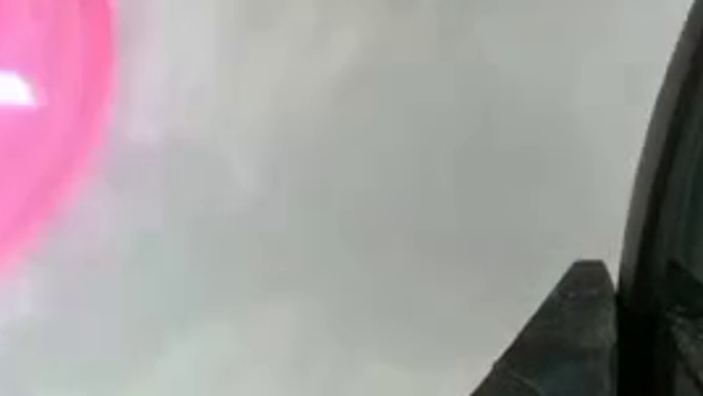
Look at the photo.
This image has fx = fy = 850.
Point (124,163) has a depth from the camera of 272 mm.
The actual distance between point (124,163) and point (470,24) is close to 120 mm.
As the crow flies, point (30,158) to point (599,142) is 185 mm.
